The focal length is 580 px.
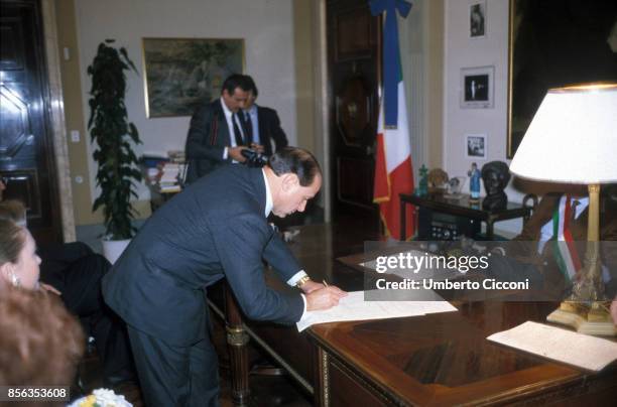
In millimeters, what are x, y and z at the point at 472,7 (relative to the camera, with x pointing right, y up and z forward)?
(1236, 1480, 4371)

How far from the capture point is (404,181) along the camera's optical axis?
4.81 meters

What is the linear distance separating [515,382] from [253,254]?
0.78 m

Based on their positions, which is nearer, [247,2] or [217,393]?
[217,393]

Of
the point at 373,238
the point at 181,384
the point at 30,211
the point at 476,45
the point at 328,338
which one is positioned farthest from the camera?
the point at 30,211

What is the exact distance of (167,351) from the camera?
1.98m

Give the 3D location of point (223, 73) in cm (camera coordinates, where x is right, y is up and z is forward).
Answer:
(-95, 145, 644)

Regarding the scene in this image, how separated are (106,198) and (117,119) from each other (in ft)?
2.40

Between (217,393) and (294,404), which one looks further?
(294,404)

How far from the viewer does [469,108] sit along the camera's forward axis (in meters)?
4.52

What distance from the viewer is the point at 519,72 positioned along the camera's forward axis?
13.1ft

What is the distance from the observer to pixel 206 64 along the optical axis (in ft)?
20.8

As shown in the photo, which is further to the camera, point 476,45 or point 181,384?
point 476,45

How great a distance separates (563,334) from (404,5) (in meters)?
3.66

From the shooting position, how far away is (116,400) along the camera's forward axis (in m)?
1.42

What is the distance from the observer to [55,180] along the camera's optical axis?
5.68 meters

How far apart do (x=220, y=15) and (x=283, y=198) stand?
16.6 ft

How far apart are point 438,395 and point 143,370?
3.68 feet

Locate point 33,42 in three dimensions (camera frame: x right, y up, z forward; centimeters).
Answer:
(-258, 151, 544)

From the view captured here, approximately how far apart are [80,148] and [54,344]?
5521 mm

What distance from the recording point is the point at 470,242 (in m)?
2.46

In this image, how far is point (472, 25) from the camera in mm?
4391

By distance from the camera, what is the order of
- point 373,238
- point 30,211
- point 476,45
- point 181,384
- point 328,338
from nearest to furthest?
1. point 328,338
2. point 181,384
3. point 373,238
4. point 476,45
5. point 30,211
